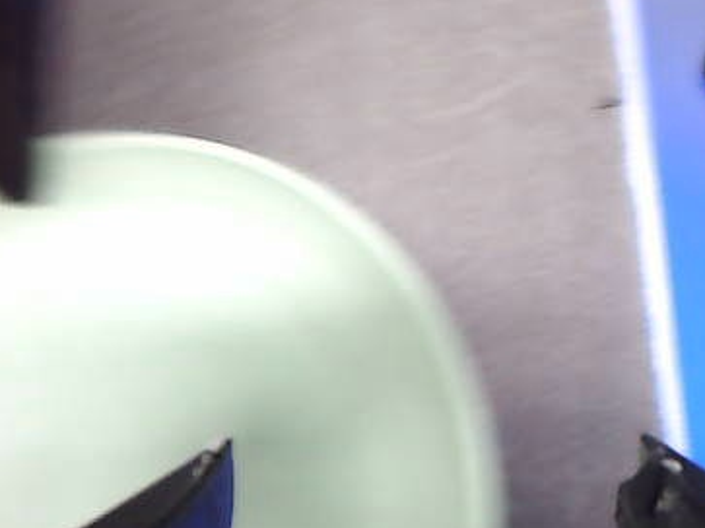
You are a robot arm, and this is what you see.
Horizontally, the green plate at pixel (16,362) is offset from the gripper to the left.
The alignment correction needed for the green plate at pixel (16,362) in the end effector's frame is 11.3 centimeters left and 3.0 centimeters down.
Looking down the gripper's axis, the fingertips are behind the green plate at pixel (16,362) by 10.3 centimeters.
